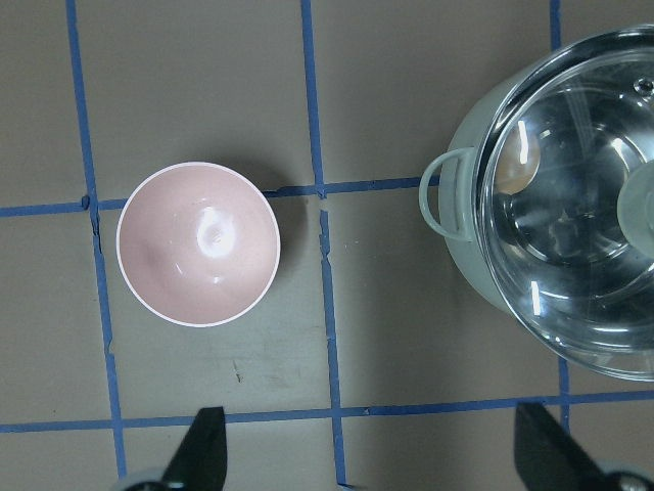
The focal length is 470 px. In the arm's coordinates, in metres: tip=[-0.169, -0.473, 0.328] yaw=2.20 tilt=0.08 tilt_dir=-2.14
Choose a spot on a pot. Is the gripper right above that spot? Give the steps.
Pot: pixel (546, 225)
Spot straight below the gripper: (353, 289)
Offset right in the picture ~ 0.179 m
Offset up in the picture ~ 0.063 m
Picture right, in the arm's axes = (cos(yaw), sin(yaw)) = (cos(2.20), sin(2.20)) = (-0.589, 0.808)
Picture up, in the arm's axes = (-sin(yaw), cos(yaw)) = (-0.808, -0.589)
Move = offset right * picture right + offset up * picture up = 0.179 * (-0.589, 0.808) + 0.063 * (-0.808, -0.589) = (-0.156, 0.108) m
New position = tip + move = (-0.169, -0.473) + (-0.156, 0.108) = (-0.325, -0.365) m
Length of the move = sqrt((-0.156)**2 + 0.108**2) = 0.190 m
Lined up (within 0.02 m)? 0.190 >= 0.02, so no
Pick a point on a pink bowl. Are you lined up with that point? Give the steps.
Pink bowl: pixel (198, 248)
Spot straight below the gripper: (353, 289)
Offset right in the picture ~ -0.158 m
Offset up in the picture ~ 0.046 m
Picture right, in the arm's axes = (cos(yaw), sin(yaw)) = (cos(2.20), sin(2.20)) = (-0.589, 0.808)
Picture up, in the arm's axes = (-sin(yaw), cos(yaw)) = (-0.808, -0.589)
Move = offset right * picture right + offset up * picture up = -0.158 * (-0.589, 0.808) + 0.046 * (-0.808, -0.589) = (0.056, -0.155) m
New position = tip + move = (-0.169, -0.473) + (0.056, -0.155) = (-0.113, -0.628) m
Length of the move = sqrt(0.056**2 + (-0.155)**2) = 0.165 m
Lined up (within 0.02 m)? 0.165 >= 0.02, so no
